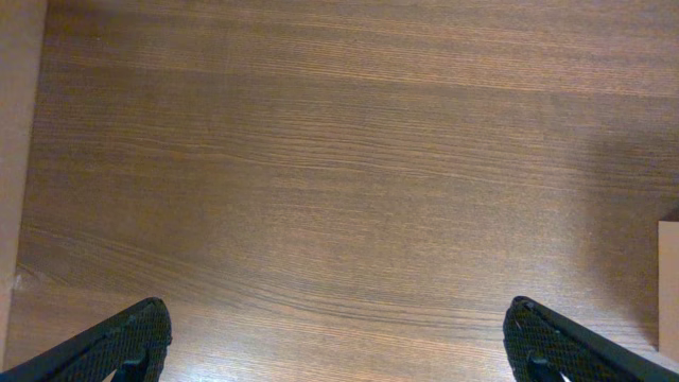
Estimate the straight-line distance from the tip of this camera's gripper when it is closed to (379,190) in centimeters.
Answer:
29.4

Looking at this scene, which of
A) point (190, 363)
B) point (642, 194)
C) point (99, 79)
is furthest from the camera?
point (99, 79)

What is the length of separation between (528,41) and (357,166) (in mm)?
231

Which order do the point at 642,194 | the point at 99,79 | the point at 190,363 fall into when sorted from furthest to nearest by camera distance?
the point at 99,79 > the point at 190,363 > the point at 642,194

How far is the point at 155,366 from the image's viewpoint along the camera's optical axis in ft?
0.292

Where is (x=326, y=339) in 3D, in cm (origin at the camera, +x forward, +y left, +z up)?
(38.3, 1.5, -16.4)

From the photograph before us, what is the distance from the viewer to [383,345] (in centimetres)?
37.6

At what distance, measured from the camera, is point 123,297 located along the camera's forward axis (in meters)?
0.414

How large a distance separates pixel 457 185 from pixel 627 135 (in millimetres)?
181

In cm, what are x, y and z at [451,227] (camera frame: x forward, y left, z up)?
(37.3, -12.1, -3.8)

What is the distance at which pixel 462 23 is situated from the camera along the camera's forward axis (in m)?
0.382

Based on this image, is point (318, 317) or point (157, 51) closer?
point (318, 317)

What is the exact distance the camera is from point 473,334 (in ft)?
1.198

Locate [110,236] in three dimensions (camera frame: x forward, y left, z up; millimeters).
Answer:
(420, 281, -54)

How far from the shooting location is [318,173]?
393 mm

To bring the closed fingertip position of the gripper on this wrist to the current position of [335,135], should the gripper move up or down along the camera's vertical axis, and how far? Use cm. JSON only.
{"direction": "up", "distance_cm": 9.8}

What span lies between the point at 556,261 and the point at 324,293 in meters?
0.250

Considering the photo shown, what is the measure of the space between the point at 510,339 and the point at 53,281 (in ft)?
1.737

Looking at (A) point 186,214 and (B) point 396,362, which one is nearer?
(B) point 396,362

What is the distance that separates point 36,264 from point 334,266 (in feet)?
1.246

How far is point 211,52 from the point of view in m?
0.416

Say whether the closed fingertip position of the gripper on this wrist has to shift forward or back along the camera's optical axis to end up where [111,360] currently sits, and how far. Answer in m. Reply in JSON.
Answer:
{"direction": "back", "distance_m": 0.023}

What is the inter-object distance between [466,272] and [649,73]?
28.2 centimetres

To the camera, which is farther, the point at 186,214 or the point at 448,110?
the point at 186,214

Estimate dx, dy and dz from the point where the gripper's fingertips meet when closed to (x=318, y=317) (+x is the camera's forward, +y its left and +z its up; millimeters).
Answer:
(290, 23, -107)

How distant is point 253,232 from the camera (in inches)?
15.69

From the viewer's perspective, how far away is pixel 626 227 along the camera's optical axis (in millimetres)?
352
